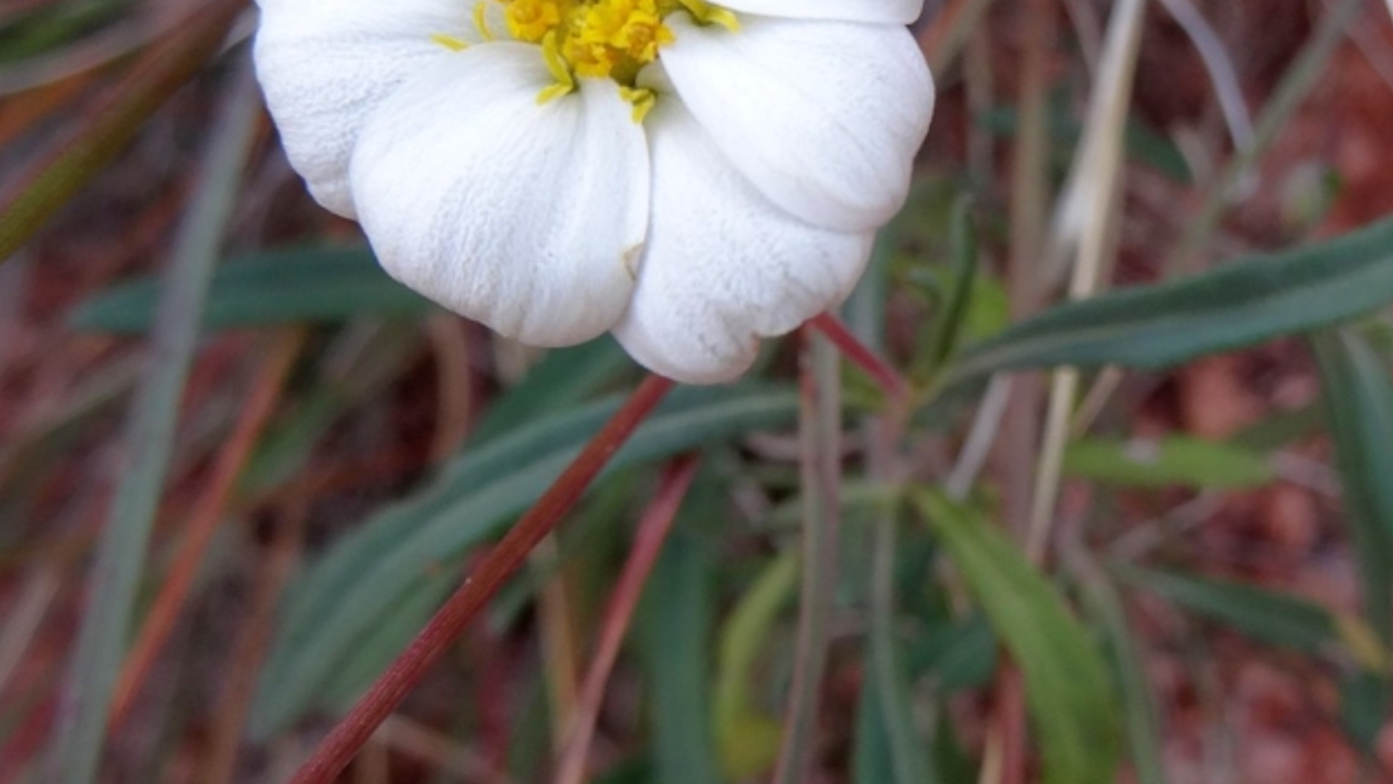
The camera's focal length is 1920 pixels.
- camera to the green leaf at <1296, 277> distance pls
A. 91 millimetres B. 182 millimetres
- A
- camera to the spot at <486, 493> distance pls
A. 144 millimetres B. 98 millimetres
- B
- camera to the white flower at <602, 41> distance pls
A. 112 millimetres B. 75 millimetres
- B
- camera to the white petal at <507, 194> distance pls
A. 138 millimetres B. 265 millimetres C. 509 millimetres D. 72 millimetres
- D
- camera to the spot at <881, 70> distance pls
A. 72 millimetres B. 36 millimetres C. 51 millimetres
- A
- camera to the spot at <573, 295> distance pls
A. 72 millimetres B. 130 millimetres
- A
